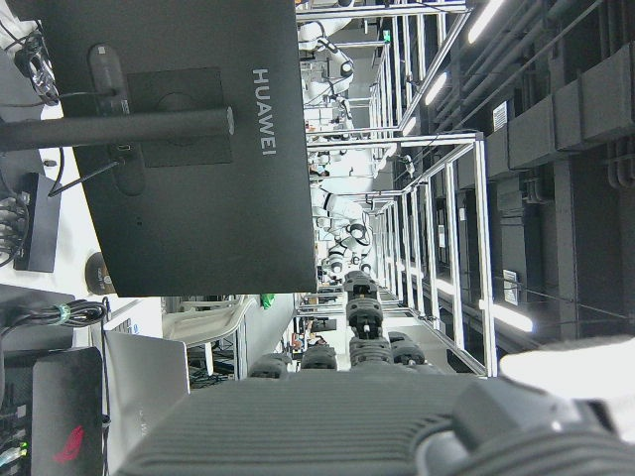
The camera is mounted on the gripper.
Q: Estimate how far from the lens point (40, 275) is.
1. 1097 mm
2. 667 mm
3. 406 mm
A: 2. 667 mm
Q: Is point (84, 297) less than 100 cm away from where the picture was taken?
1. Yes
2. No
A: 1. Yes
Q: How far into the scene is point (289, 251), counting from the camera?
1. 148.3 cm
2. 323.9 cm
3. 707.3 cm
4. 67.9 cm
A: 4. 67.9 cm
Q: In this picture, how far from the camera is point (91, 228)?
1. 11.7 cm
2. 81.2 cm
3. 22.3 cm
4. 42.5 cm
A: 2. 81.2 cm
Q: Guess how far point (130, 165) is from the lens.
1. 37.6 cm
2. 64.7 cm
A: 2. 64.7 cm
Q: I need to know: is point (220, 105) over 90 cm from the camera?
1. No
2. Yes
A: 1. No
